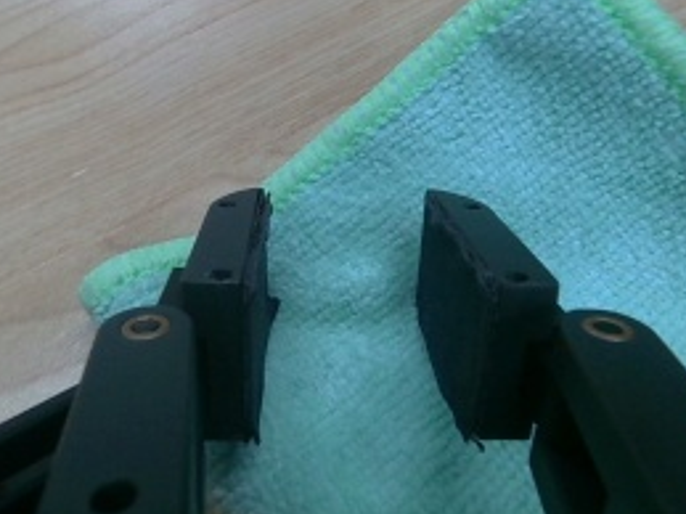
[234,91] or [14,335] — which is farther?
[234,91]

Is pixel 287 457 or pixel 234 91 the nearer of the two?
pixel 287 457

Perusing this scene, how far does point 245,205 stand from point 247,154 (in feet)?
0.106

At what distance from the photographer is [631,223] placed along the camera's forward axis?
0.114m

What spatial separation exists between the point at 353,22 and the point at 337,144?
4.6 cm

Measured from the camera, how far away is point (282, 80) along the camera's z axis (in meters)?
0.132

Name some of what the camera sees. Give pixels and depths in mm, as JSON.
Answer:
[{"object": "cloth", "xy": [565, 170], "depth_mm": 116}]

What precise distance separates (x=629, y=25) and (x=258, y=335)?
9.9 centimetres

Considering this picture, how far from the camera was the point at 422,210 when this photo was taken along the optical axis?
11.0 centimetres

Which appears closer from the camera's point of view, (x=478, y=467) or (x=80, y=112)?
(x=478, y=467)

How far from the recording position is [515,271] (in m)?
0.077

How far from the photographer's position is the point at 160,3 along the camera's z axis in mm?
137

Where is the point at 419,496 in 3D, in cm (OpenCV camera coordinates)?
(1.2, 3.8, 9.3)

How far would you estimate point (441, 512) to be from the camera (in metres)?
0.093

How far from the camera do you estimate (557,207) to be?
4.48 inches

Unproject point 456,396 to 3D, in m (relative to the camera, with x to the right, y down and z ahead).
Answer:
(0.016, 0.020, 0.086)

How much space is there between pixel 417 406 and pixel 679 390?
0.043 m

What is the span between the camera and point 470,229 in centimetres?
8.9
